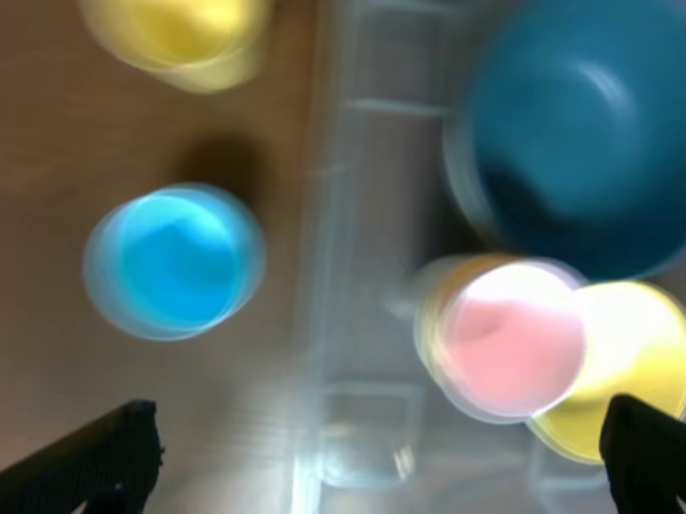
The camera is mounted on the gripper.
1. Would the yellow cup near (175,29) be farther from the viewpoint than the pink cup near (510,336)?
Yes.
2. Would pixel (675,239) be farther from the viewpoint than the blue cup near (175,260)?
No.
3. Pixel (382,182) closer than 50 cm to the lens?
Yes.
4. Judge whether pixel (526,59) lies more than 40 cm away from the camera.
No.
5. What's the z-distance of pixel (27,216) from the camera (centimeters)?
Roughly 32.6 cm from the viewpoint.
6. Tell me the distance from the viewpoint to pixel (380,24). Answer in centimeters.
About 32.7 cm from the camera.
